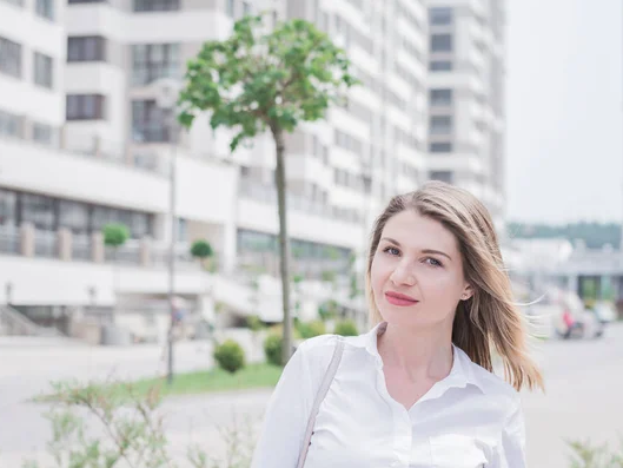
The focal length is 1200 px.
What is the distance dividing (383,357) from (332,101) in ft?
51.2

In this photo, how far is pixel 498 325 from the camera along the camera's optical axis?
347 cm

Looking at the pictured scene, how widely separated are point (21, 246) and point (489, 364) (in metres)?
34.8

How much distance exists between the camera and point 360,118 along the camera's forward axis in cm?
7304

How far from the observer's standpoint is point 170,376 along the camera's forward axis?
2103cm

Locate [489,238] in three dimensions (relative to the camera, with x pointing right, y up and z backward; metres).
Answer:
(0.48, -0.01, -3.26)

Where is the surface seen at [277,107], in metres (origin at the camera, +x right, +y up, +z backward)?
(-0.51, 1.89, -18.03)

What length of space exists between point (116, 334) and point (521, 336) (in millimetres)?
34638

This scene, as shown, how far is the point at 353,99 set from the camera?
70296mm

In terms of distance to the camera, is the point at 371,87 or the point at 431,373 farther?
the point at 371,87

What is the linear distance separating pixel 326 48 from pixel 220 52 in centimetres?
179

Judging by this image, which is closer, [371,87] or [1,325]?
[1,325]

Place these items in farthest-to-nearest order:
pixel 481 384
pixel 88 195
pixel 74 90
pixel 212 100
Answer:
pixel 74 90, pixel 88 195, pixel 212 100, pixel 481 384

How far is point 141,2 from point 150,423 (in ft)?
156

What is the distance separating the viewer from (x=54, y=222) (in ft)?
137

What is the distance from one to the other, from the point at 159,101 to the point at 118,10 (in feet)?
104

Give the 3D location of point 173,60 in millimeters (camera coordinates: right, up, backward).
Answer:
(-5905, 7419, -51529)

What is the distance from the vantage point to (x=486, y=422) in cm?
314

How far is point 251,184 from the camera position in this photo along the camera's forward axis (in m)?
54.2

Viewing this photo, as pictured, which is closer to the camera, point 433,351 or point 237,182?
point 433,351

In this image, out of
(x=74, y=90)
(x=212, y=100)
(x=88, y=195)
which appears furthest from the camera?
(x=74, y=90)

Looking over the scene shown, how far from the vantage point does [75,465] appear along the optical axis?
257 inches

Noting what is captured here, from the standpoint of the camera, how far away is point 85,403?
6746 millimetres
